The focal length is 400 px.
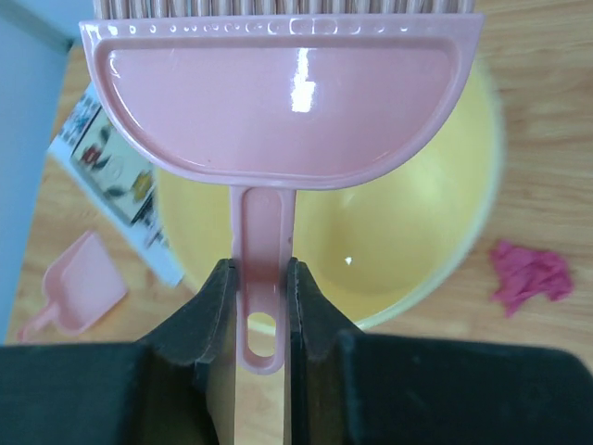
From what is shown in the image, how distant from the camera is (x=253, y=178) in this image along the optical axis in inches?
5.00

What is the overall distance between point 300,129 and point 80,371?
0.10 m

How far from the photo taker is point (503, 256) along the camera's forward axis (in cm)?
41.7

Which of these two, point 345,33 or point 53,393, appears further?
point 345,33

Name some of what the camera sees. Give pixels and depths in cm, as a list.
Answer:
- pink dustpan [80, 289]: 64.1 cm
- pink brush [279, 93]: 11.8 cm

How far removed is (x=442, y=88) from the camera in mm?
115

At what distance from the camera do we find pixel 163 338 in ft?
0.24

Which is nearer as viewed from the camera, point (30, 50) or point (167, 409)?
point (167, 409)

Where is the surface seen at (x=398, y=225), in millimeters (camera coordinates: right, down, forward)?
(116, 4, 466)

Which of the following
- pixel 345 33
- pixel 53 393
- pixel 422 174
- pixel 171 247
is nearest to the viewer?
pixel 53 393

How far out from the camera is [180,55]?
0.12m

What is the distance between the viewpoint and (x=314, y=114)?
0.392ft

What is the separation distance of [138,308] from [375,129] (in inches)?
22.14

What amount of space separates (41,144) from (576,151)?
881mm

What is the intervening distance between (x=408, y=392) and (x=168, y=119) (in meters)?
0.11

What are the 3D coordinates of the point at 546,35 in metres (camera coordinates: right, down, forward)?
(0.266, -0.200, 0.447)

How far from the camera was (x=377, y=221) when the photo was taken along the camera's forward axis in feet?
1.56

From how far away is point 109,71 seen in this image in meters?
0.12
